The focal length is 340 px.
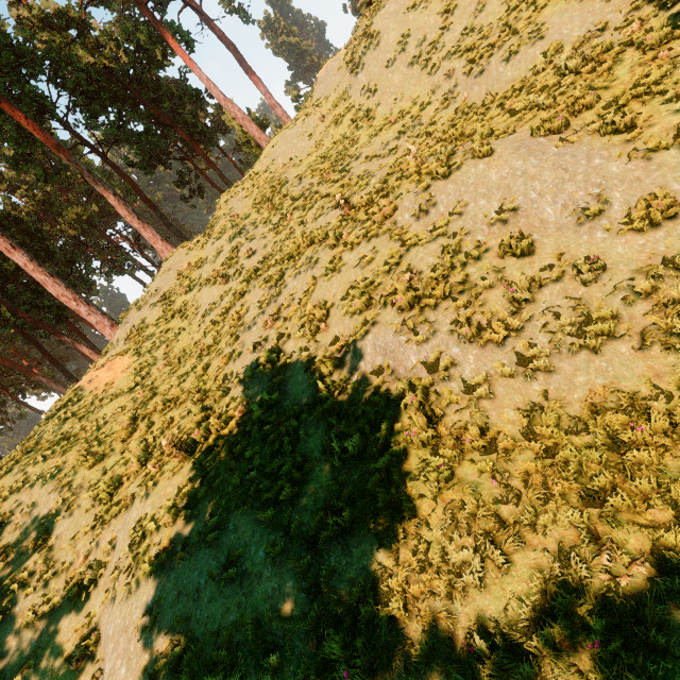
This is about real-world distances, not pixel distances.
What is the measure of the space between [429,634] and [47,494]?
1251 centimetres

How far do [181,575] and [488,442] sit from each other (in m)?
6.01

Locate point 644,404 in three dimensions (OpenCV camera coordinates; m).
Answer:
(4.02, 0.85, 4.49)

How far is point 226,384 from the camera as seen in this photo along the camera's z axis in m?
10.3

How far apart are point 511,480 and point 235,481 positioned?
16.8 ft

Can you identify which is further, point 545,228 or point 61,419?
point 61,419

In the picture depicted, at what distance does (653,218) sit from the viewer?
18.6 ft

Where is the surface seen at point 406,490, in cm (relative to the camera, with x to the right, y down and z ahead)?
(103, 232, 525)

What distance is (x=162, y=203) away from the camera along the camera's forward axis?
71688mm

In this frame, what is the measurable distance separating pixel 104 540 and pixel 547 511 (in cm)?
1037

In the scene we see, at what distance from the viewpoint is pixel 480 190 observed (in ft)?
26.1

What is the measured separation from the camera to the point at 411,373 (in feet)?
21.7

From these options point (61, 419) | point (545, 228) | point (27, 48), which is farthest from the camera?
point (27, 48)

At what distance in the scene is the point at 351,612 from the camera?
450cm

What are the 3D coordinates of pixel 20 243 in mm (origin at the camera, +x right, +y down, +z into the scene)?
(-27644, -8325, 29438)

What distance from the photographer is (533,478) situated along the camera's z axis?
460 cm

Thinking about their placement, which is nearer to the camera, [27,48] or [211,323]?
[211,323]

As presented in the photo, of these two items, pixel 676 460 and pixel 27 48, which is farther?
pixel 27 48

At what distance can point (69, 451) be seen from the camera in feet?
39.9

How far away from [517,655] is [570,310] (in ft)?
15.8

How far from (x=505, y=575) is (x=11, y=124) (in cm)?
4049

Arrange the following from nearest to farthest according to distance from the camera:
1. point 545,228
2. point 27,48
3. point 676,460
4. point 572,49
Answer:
point 676,460
point 545,228
point 572,49
point 27,48

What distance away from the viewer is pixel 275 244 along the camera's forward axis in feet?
49.0
